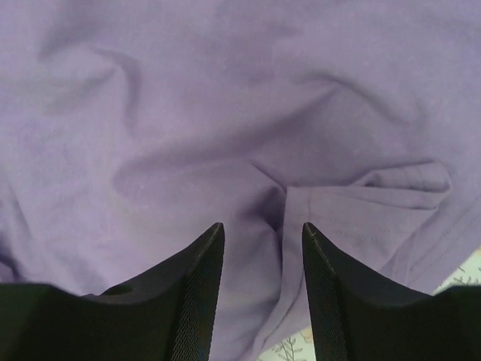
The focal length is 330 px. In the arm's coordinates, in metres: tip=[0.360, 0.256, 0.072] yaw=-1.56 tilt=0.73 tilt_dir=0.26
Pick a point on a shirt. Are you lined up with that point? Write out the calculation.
Shirt: at (286, 201)
Where the gripper would land if lowered straight down: (280, 207)
Error right in the picture ≈ 0.005 m
Error up in the picture ≈ 0.005 m
Picture right, in the arm's axes = (cos(yaw), sin(yaw)) = (cos(-1.56), sin(-1.56)) = (0.011, -1.000)
Picture up, in the arm's axes = (-sin(yaw), cos(yaw)) = (1.000, 0.011)
Move = error right × picture right + error up × picture up = 0.005 × (0.011, -1.000) + 0.005 × (1.000, 0.011) = (0.005, -0.005) m
Goal = tip + move = (0.360, 0.256) + (0.005, -0.005) = (0.365, 0.251) m
Length of the move = √(0.005² + (-0.005)²) = 0.007 m
Lined up (within 0.02 m)? 0.007 < 0.02, so yes
